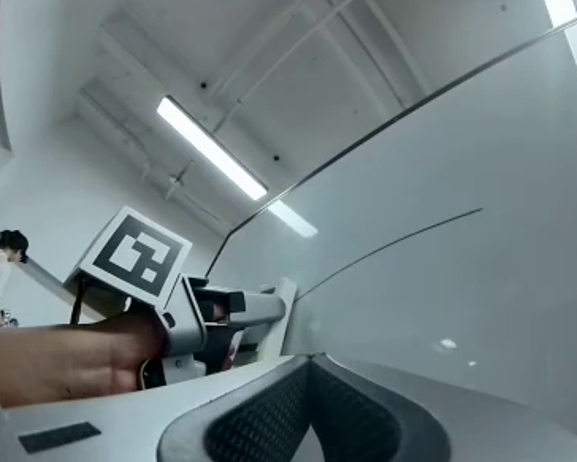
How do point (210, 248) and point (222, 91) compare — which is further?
point (210, 248)

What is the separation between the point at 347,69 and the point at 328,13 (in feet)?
2.146

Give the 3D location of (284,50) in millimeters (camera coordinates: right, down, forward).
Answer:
(-74, -1566, 1799)

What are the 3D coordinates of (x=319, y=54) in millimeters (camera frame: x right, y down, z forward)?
(227, -1518, 1777)

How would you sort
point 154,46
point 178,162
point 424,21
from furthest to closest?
point 178,162 → point 154,46 → point 424,21

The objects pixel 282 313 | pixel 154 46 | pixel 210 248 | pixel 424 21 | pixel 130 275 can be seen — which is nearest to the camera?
pixel 130 275

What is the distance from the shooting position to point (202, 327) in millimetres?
174

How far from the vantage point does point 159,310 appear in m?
0.161

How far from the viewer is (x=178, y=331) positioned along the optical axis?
0.539 feet

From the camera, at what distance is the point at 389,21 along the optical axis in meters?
1.420

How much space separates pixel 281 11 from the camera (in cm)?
156.7

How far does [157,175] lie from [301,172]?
188.5cm

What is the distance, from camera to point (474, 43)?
132.3cm

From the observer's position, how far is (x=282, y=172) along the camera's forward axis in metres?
2.716

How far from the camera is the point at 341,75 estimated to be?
6.085 ft

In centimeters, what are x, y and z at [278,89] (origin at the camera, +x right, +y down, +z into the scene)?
(-12.4, -133.7, 209.2)

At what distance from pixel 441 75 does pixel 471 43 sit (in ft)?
1.285

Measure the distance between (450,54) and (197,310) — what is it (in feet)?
8.038

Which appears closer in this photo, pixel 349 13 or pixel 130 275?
pixel 130 275

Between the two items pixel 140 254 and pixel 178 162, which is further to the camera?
pixel 178 162

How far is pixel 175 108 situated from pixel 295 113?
3.620 ft

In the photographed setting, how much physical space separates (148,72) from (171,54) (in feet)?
0.944

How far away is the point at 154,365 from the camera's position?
0.168 metres
